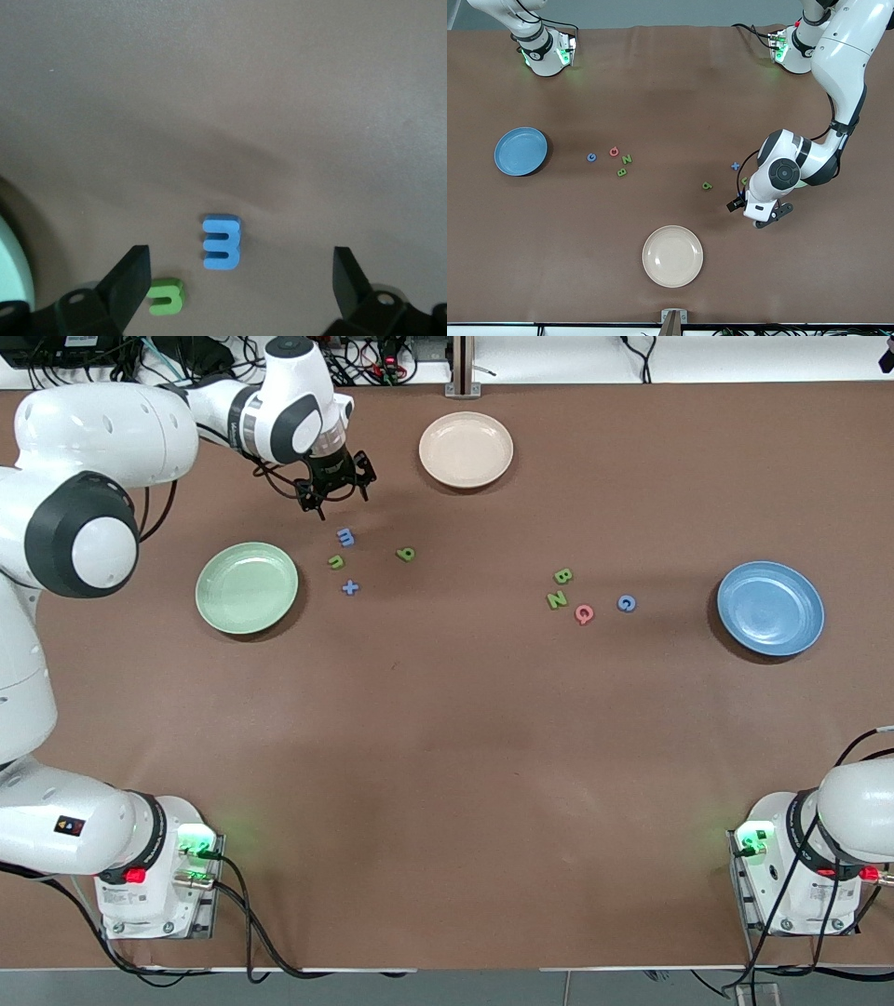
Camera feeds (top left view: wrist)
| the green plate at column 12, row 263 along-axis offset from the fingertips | 1.8 cm |
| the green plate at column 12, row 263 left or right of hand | left |
